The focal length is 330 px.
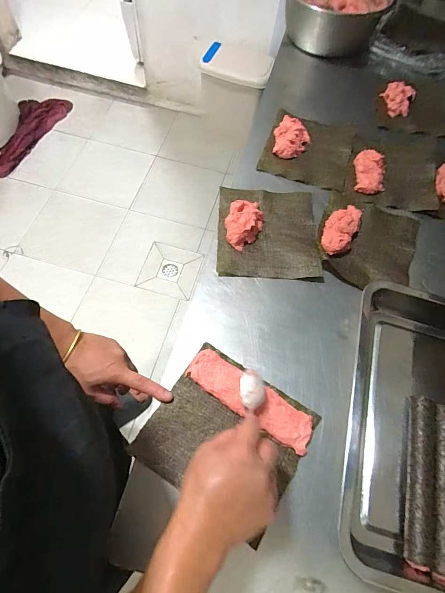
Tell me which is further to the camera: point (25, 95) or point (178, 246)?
point (25, 95)

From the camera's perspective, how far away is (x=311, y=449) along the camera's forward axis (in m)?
0.470

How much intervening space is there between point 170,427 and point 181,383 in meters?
0.062

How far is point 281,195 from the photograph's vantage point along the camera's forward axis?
671mm

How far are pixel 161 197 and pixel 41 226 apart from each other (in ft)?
1.939

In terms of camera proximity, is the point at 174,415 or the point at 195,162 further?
the point at 195,162

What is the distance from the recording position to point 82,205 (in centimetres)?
166.7

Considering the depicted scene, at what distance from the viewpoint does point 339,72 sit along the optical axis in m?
0.948

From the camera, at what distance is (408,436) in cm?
47.0

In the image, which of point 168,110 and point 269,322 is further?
point 168,110

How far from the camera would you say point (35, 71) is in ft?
6.460

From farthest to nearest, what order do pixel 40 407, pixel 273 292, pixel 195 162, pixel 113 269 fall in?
pixel 195 162 > pixel 113 269 > pixel 273 292 > pixel 40 407

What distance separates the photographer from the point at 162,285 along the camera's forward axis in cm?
148.5

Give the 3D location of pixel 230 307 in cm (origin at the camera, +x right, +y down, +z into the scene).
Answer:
(1.4, 1.9, 55.8)

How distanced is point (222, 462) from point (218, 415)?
0.144 m

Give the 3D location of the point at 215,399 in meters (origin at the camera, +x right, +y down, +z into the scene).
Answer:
(-0.010, 0.152, 0.488)

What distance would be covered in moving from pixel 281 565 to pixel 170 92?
213.2cm

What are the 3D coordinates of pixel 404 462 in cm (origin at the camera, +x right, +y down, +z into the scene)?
(25.3, 23.2, 46.2)

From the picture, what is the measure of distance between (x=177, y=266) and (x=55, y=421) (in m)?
1.294

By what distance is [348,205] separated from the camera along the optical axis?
652 millimetres

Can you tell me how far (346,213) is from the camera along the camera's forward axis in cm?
63.5

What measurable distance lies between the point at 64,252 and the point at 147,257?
0.378m

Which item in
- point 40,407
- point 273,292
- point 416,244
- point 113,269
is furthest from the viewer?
point 113,269
